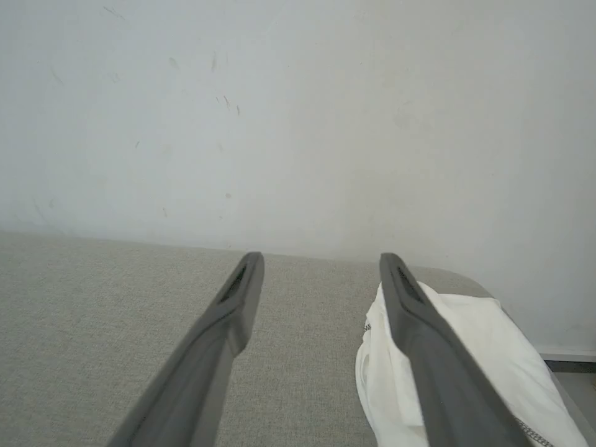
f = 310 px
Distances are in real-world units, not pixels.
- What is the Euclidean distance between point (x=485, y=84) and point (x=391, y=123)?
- 14.9 cm
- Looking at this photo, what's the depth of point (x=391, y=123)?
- 47.7 cm
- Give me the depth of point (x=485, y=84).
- 43.2 cm
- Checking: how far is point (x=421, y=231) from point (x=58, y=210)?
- 71.4 cm
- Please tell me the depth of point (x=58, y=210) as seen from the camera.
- 63.3 cm
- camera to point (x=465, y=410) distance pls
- 5.6 cm
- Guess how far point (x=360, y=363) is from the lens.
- 28.4 cm
